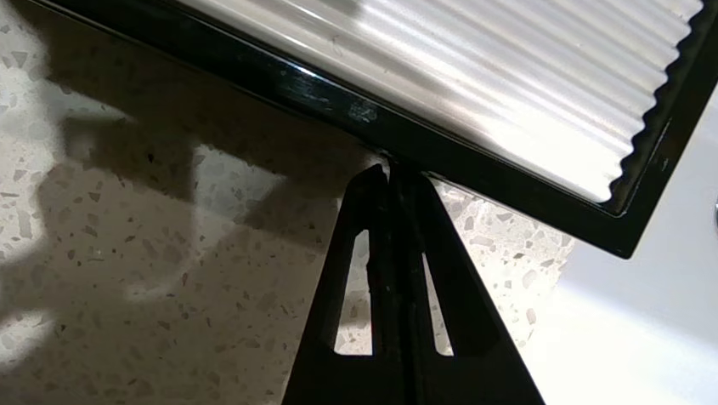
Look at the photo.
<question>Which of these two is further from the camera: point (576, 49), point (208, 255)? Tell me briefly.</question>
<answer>It's point (208, 255).</answer>
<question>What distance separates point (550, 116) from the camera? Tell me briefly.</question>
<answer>About 11.3 cm from the camera.</answer>
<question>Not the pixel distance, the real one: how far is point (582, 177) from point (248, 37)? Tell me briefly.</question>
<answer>I get 7.2 cm.</answer>
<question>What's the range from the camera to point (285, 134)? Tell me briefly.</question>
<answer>Looks like 16.1 cm.</answer>
